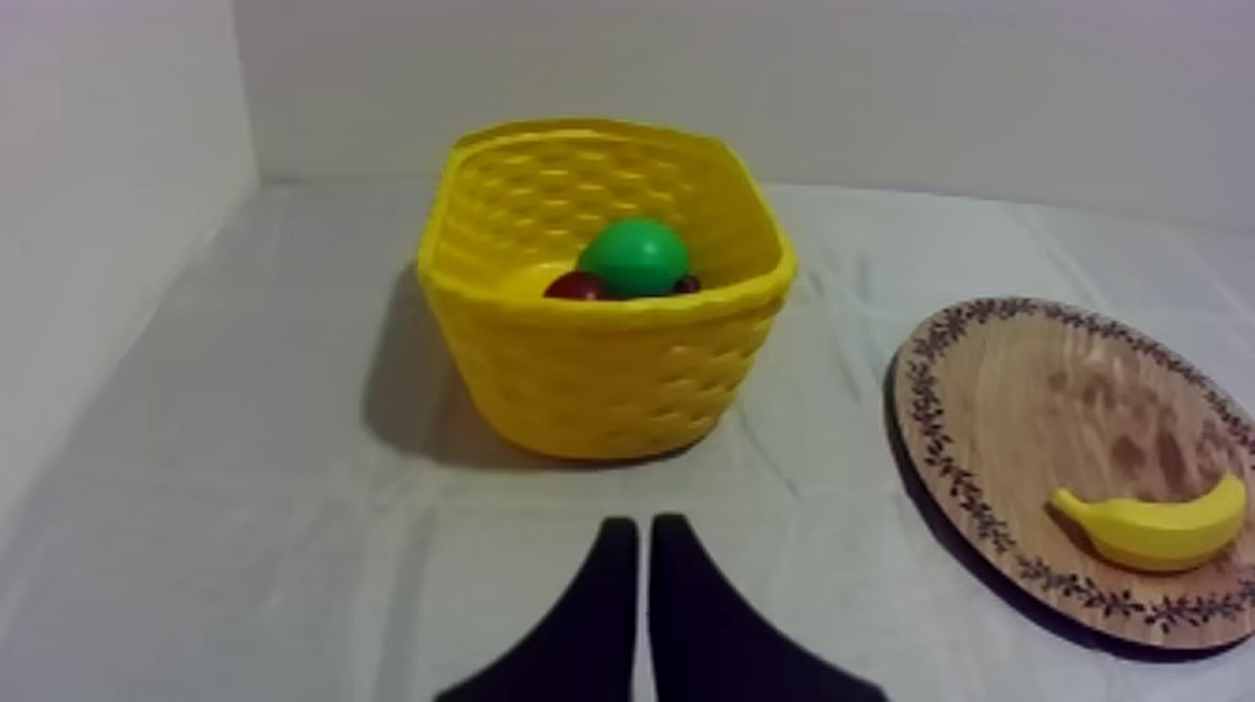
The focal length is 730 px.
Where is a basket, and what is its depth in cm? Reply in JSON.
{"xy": [598, 355], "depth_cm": 31.2}
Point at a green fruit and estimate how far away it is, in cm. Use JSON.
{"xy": [634, 254], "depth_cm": 43.9}
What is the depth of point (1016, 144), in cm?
64.3
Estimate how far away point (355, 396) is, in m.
0.408
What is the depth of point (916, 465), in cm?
36.7
